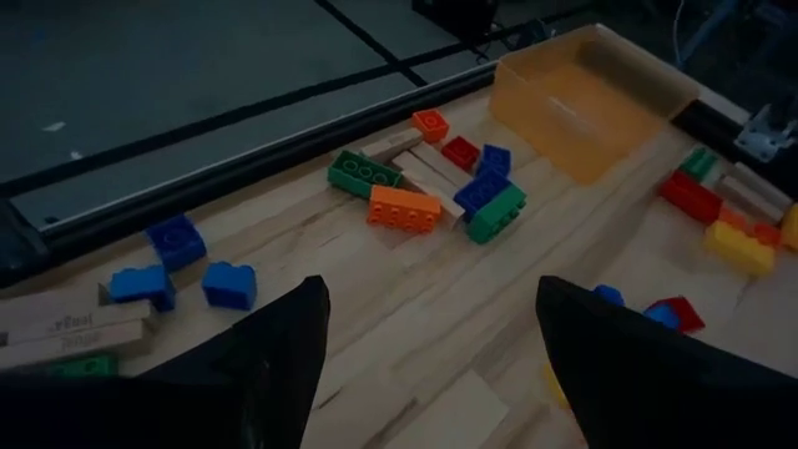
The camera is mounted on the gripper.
From the camera's perspective, is 'to the left of the small blue brick at (228,281)' a wrong description of where the green brick at (355,172) is? Yes
If a sheet slid horizontally across the camera's lens and covered the green brick at (355,172) before the small blue brick at (228,281), which side did it come in from, left or right? Right
In OpenGL-style texture coordinates with v = 0 at the bottom of the image, which has the smaller v, the green brick at (355,172) or the small blue brick at (228,281)? The small blue brick
